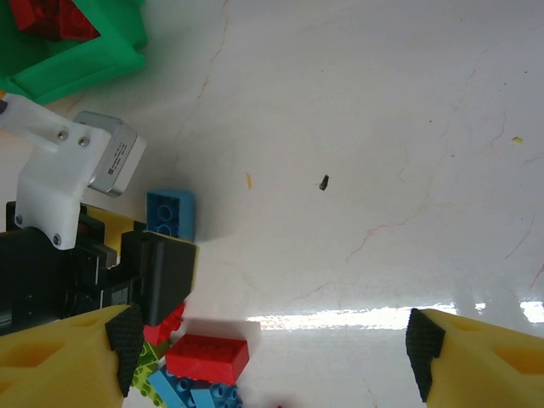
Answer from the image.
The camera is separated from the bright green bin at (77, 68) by 9.6 inches.
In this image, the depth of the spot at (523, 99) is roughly 7.5 inches.
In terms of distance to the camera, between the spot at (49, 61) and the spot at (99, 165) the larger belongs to the spot at (49, 61).
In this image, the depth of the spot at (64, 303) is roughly 7.3 inches.
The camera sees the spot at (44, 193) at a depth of 6.9 inches.
